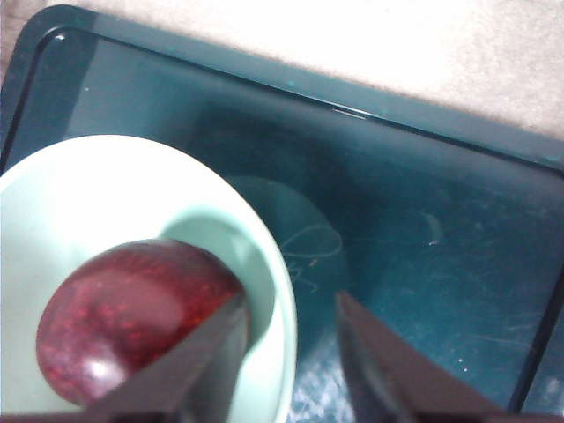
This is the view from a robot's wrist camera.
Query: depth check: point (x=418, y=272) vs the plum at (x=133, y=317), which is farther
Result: Point (x=418, y=272), it's more distant.
